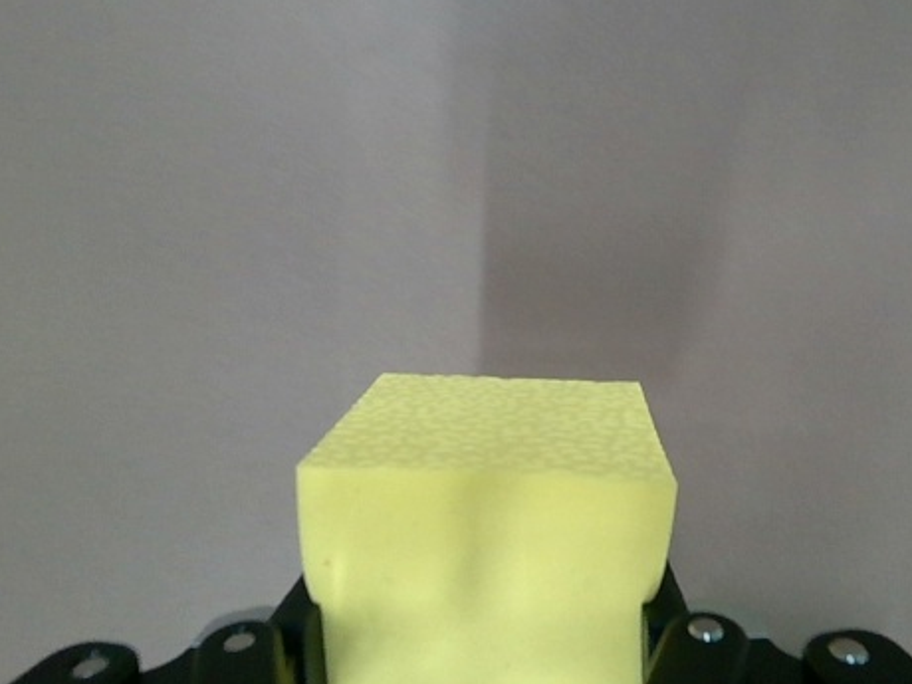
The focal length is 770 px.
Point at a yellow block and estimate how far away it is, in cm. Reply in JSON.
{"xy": [484, 516], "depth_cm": 11.8}
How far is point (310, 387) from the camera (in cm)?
25.0
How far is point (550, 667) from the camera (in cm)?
12.1
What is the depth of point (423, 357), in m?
0.248
